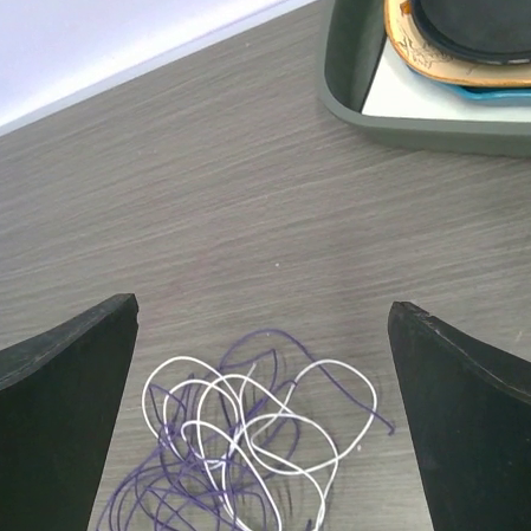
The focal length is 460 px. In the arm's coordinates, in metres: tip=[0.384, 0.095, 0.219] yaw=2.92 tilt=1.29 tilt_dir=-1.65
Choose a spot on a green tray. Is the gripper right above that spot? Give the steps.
Green tray: pixel (353, 37)
Where the gripper would land: (390, 383)
Offset right in the picture ~ 0.003 m
Offset up in the picture ~ 0.274 m
Picture right, in the arm's axes = (cos(yaw), sin(yaw)) = (cos(2.92), sin(2.92)) = (-0.976, 0.220)
Picture up, in the arm's axes = (-sin(yaw), cos(yaw)) = (-0.220, -0.976)
Move = offset right * picture right + offset up * picture up = 0.003 * (-0.976, 0.220) + 0.274 * (-0.220, -0.976) = (-0.063, -0.267) m
Goal = tip + move = (0.384, 0.095) + (-0.063, -0.267) = (0.321, -0.172) m
Length of the move = sqrt((-0.063)**2 + (-0.267)**2) = 0.274 m
Lined up (within 0.02 m)? 0.274 >= 0.02, so no
